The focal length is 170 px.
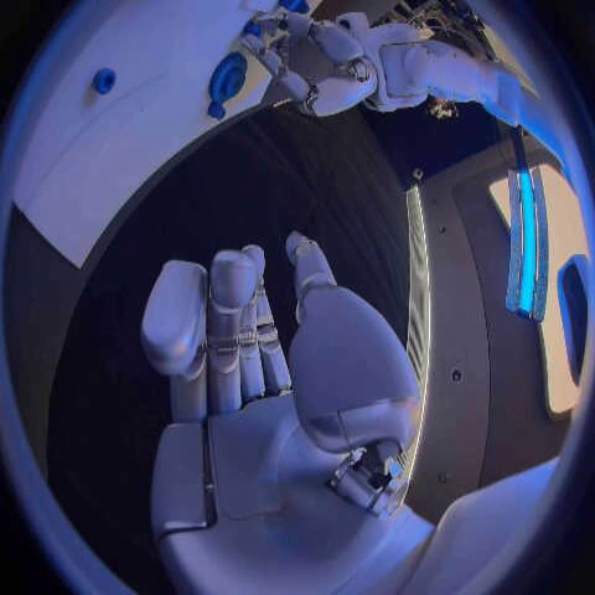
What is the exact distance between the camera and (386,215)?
1.514m

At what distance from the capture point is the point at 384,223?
1.457m

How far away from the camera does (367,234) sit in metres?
1.185

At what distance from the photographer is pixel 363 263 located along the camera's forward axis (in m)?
1.111

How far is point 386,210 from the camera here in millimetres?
1533
